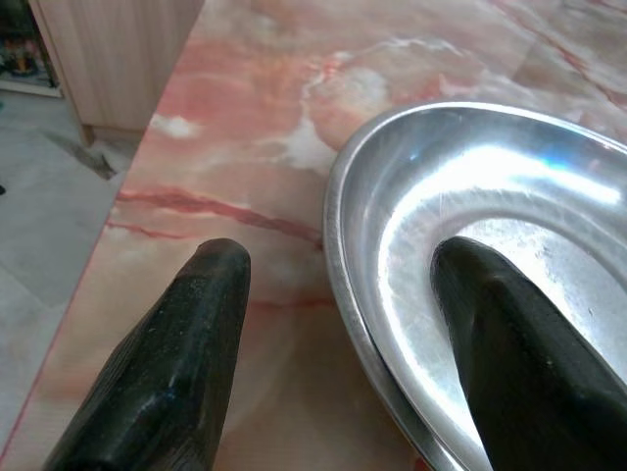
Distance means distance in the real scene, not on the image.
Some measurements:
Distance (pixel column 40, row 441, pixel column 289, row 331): 2.8 in
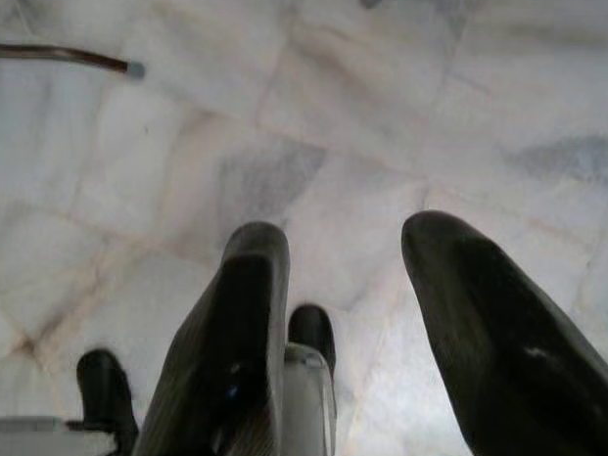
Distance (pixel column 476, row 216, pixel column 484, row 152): 4.4 in
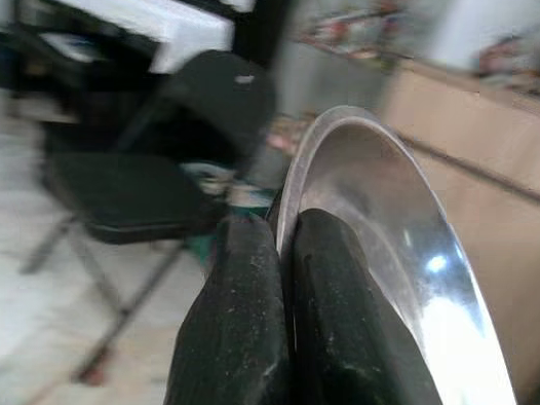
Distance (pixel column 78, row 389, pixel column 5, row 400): 5.7 in
